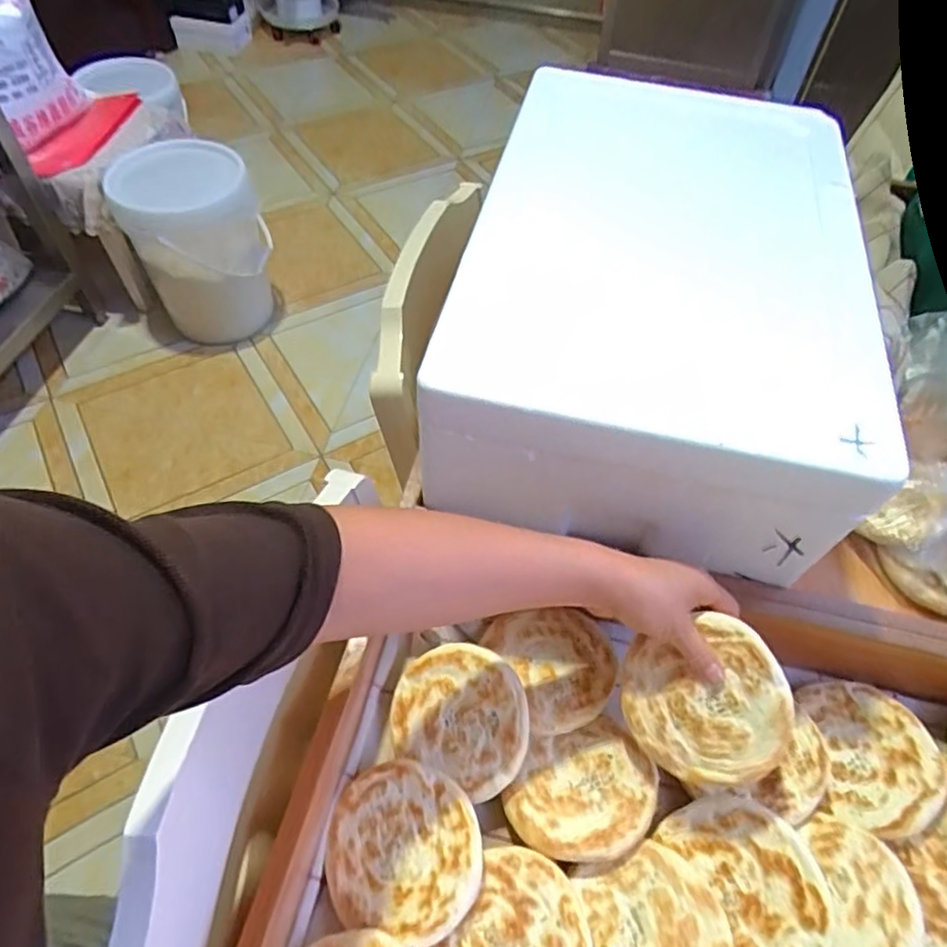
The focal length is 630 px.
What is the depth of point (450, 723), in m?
0.514
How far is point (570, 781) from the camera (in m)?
0.486
